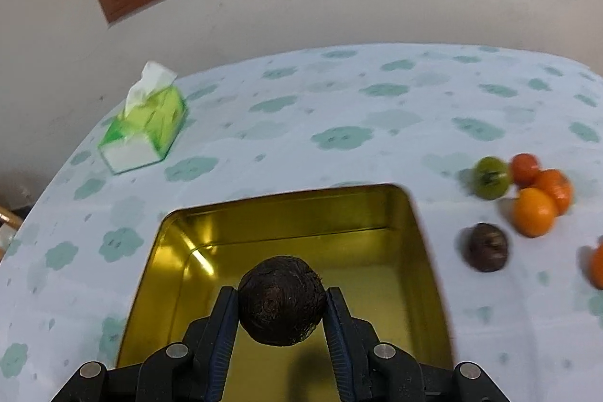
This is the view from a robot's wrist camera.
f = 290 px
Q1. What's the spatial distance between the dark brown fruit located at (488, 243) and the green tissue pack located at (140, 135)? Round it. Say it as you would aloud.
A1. fifteen inches

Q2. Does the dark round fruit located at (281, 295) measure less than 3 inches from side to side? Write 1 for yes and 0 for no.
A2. 1

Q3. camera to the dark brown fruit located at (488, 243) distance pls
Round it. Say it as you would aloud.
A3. seven inches

